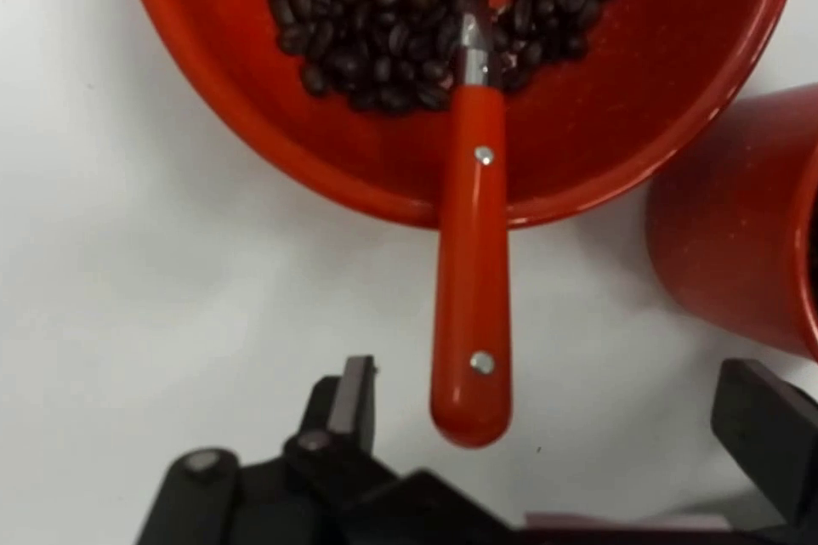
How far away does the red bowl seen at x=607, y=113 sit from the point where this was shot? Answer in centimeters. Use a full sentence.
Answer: The red bowl seen at x=607, y=113 has a depth from the camera of 17.8 cm.
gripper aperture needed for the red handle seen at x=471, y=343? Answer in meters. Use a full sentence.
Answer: The width across the red handle seen at x=471, y=343 works out to 0.015 m.
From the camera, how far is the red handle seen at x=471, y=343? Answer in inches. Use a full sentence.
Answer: The red handle seen at x=471, y=343 sits 4.8 in from the camera.
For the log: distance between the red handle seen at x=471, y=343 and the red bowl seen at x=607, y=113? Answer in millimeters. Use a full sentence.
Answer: Measured in 3D, the distance from the red handle seen at x=471, y=343 to the red bowl seen at x=607, y=113 is 94 mm.
